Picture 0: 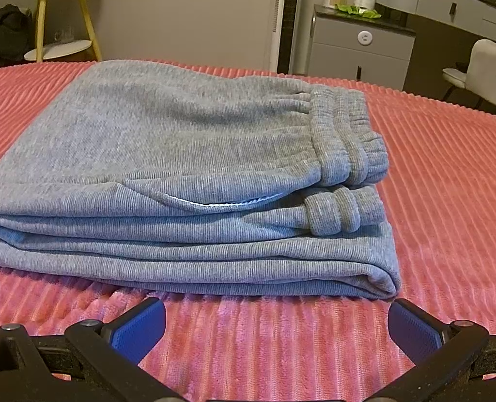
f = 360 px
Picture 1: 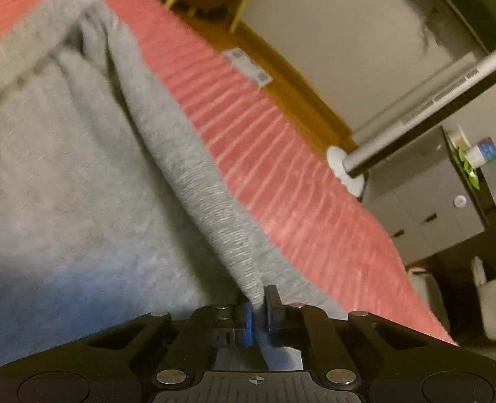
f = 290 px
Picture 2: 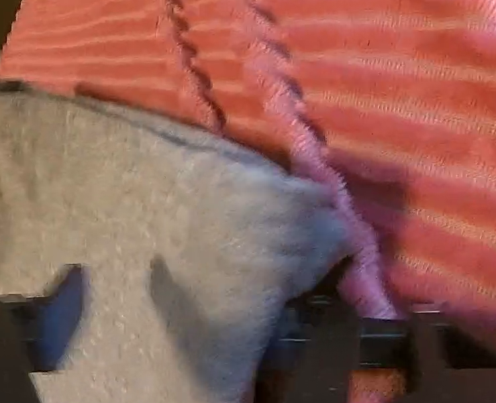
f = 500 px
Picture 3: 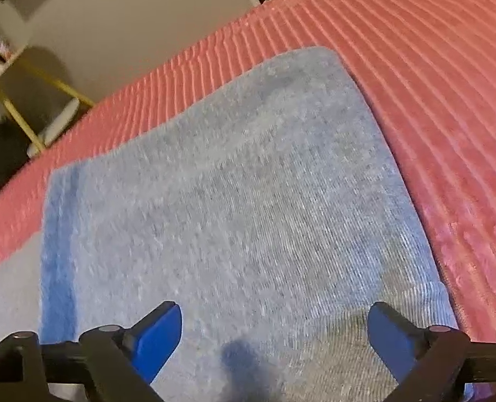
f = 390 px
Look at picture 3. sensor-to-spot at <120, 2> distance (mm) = 1634
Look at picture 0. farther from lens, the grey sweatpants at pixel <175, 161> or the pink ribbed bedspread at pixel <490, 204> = pink ribbed bedspread
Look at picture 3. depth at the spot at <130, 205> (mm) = 293
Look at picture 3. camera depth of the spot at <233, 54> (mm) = 430
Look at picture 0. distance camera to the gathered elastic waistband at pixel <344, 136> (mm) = 246
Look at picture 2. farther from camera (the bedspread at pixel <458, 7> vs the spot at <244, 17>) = spot at <244, 17>
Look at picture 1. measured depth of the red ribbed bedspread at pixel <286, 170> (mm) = 246
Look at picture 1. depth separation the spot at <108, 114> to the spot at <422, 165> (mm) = 866
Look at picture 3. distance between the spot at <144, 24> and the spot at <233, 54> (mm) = 1530
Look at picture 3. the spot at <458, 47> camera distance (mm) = 238
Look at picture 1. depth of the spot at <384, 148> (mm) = 1165
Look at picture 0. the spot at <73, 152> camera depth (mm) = 264
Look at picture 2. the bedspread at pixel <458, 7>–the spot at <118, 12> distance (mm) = 216
